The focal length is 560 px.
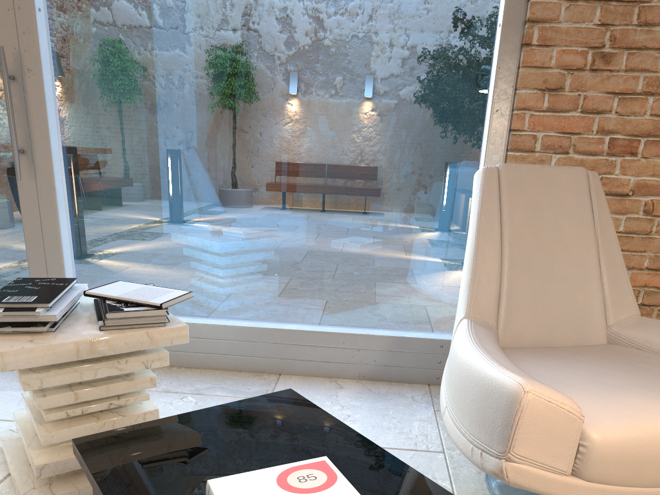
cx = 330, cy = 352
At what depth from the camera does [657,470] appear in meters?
1.35

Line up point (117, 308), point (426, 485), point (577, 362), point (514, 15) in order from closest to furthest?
point (426, 485)
point (117, 308)
point (577, 362)
point (514, 15)

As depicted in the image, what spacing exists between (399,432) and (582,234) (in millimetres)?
961

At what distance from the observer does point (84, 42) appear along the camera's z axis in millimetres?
2304

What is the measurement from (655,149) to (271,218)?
1.56m

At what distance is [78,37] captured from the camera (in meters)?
2.30

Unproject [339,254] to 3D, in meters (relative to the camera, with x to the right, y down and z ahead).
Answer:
(0.04, -0.44, 2.51)

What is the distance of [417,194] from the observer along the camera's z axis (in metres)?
2.40

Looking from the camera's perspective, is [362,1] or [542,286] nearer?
[542,286]

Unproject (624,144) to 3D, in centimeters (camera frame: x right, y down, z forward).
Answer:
(115, -81, 219)

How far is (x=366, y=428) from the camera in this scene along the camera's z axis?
2.17 meters

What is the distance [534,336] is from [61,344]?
1480mm

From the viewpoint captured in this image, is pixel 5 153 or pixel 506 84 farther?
pixel 5 153

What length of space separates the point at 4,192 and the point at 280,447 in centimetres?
205

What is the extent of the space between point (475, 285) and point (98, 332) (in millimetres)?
1175

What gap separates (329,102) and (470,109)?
0.57 metres

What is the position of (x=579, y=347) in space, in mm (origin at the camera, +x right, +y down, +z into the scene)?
(845, -15, 1907)

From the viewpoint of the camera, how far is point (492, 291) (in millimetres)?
1868

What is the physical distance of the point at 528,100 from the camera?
85.1 inches

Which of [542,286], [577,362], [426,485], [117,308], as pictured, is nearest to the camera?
[426,485]

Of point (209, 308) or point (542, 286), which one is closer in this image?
point (542, 286)

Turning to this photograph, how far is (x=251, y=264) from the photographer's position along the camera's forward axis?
256 cm

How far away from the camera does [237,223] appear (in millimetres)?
2500
